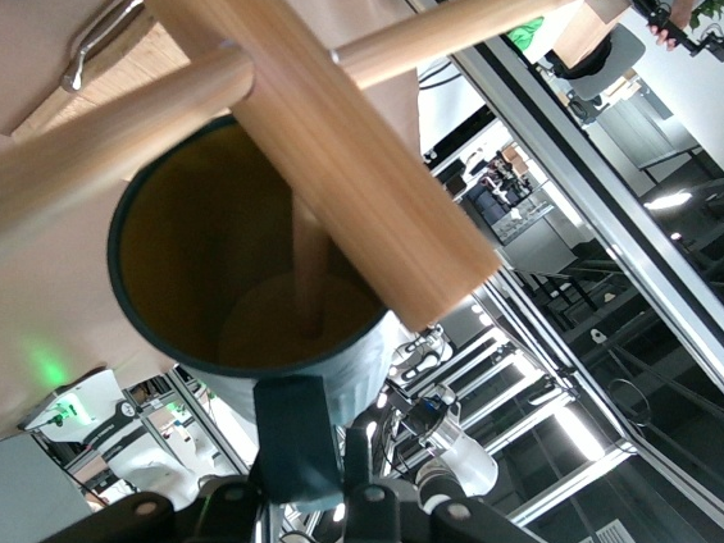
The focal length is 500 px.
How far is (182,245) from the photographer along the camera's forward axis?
0.537 feet

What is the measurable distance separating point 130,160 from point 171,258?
0.257 ft

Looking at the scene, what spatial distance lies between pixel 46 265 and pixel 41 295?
0.264ft

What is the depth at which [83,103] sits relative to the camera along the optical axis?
0.387 metres

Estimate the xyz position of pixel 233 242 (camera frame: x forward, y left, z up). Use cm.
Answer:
(18.6, 4.8, 1.1)

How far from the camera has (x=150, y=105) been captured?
0.085m

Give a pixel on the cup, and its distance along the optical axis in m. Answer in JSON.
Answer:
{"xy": [191, 242], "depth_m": 0.168}

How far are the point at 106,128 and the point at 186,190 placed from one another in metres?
0.075

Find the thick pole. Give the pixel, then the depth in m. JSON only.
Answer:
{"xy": [318, 141], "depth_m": 0.097}

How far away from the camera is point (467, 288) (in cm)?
9.3

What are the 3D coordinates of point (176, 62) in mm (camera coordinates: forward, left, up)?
(424, 159, 179)

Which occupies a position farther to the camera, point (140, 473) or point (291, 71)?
point (140, 473)

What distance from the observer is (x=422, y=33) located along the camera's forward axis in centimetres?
11.3

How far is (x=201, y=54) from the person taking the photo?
104mm

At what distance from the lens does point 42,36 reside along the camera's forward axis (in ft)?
1.092

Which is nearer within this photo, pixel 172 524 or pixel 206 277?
pixel 172 524

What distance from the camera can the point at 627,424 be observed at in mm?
1594

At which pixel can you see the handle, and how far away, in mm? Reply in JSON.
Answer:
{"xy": [299, 441], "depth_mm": 115}

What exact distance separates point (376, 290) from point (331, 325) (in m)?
0.104

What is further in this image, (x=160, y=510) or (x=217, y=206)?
(x=217, y=206)
